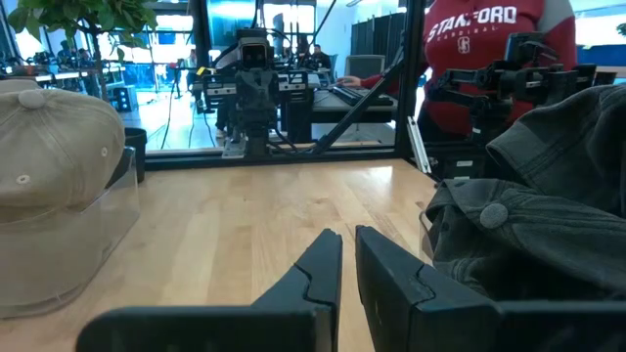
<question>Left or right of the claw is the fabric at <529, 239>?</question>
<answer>right</answer>
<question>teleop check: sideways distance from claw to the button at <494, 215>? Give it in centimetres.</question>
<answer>right: 10.1 cm</answer>
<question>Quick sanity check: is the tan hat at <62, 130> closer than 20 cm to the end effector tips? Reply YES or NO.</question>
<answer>NO</answer>
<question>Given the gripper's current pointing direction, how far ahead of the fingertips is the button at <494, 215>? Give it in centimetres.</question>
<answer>8.0 cm</answer>
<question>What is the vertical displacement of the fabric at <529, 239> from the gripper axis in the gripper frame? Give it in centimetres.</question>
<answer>down: 3.4 cm</answer>
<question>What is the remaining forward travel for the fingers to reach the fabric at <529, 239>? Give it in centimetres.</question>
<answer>5.5 cm</answer>
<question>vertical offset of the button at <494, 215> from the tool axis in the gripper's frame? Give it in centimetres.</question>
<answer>down: 3.2 cm</answer>
